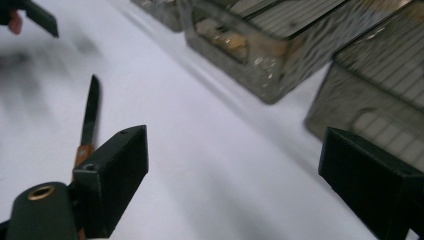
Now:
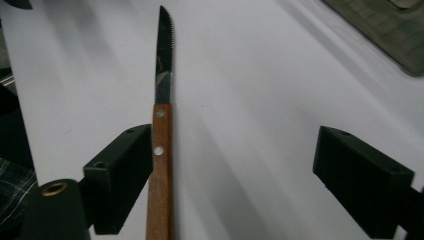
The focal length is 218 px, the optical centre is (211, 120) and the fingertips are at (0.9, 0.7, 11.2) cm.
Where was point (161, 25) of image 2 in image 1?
[91, 88]
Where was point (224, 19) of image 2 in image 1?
[140, 79]
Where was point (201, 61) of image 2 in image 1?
[120, 111]
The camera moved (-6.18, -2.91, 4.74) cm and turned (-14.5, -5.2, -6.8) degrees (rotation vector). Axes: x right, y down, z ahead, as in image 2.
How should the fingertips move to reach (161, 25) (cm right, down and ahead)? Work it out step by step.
Same point in image 1: (91, 88)
Lens distortion: small
With the camera's turn undone = (91, 88) rotated by (14.5, 5.2, 6.8) degrees = (115, 17)
Shift in x = 115 - 161 = -46 px
Pixels from centre = 115 - 211 = -96 px
Depth = (focal length * move right - pixels from centre * move ahead) / shift = (218 * (-6.18) - (-96) * 4.74) / (-46) = (-1347.24 - (-455.04)) / (-46) = -892.2 / (-46) = 19.4 cm
Right of the camera = (x - centre x) * depth / focal length = (161 - 211) * 19.4 / 218 = -4.4 cm
Down from the camera = (y - centre y) * depth / focal length = (25 - 120) * 19.4 / 218 = -8.5 cm
Offset = (right, down, depth) - fingertips = (-4.4, -8.5, 19.4) - (0.9, 0.7, 11.2) = (-5.3, -9.2, 8.2) cm
Between the fingers? no
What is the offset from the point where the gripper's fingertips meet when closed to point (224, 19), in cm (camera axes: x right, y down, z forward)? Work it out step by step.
Same point in image 1: (140, 79)
Lens distortion: small
With the camera's turn undone = (140, 79) rotated by (14.5, 5.2, 6.8) degrees = (165, 12)
Shift in x = 165 - 224 = -59 px
Pixels from centre = 165 - 211 = -46 px
Depth = (focal length * move right - pixels from centre * move ahead) / shift = (218 * (-6.18) - (-46) * 4.74) / (-59) = (-1347.24 - (-218.04)) / (-59) = -1129.2 / (-59) = 19.1 cm
Right of the camera = (x - centre x) * depth / focal length = (224 - 211) * 19.1 / 218 = 1.1 cm
Down from the camera = (y - centre y) * depth / focal length = (19 - 120) * 19.1 / 218 = -8.8 cm
Offset = (right, down, depth) - fingertips = (1.1, -8.8, 19.1) - (0.9, 0.7, 11.2) = (0.2, -9.5, 7.9) cm
Between the fingers? no
